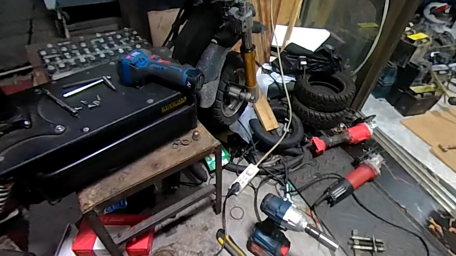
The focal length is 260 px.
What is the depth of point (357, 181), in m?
0.962
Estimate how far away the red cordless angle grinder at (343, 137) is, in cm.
114.4
